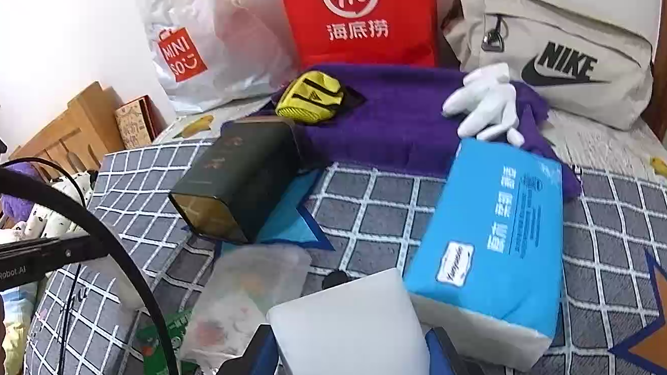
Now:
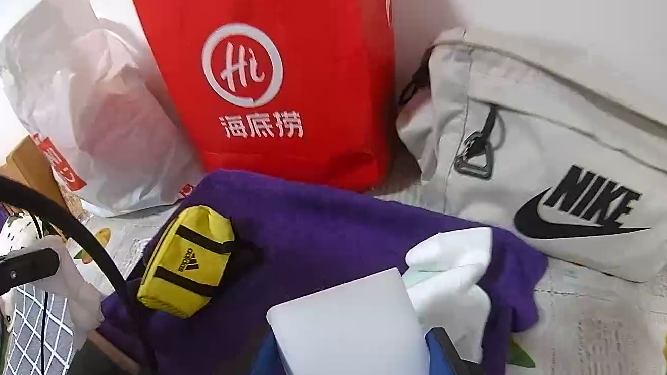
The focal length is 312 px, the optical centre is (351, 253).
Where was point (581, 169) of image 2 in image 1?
[554, 43]
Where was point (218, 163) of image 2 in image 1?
[319, 60]
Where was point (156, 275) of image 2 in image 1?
[293, 97]
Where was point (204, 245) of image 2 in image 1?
[323, 91]
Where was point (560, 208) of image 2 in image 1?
[547, 66]
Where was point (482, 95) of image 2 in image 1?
[492, 10]
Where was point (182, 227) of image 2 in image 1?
[306, 79]
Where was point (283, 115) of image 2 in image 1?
[375, 22]
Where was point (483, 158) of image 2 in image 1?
[498, 42]
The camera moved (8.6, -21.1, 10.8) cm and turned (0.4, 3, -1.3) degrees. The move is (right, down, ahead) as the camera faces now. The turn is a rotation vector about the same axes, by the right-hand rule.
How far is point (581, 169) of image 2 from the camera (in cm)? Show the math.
Same point in image 1: (554, 43)
Lens distortion: too large to triangulate
Depth by eye ≈ 19.2 cm
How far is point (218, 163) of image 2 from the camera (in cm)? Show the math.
Same point in image 1: (319, 60)
Lens distortion: too large to triangulate
Depth by eye ≈ 34.1 cm
